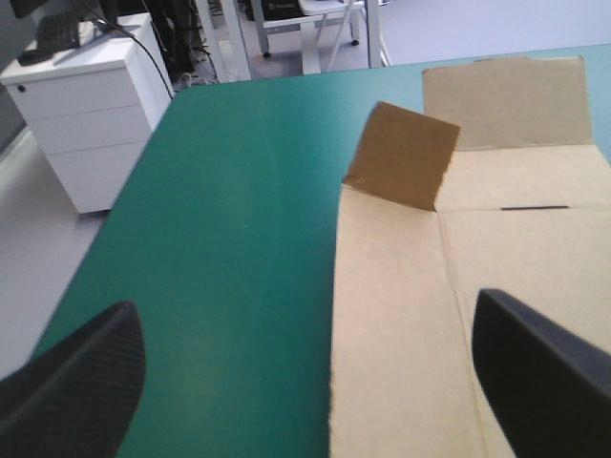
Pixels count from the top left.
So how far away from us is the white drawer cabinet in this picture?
Depth: 160 cm.

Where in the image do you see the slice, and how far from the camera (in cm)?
I don't see any slice in this image.

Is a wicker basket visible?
Nope

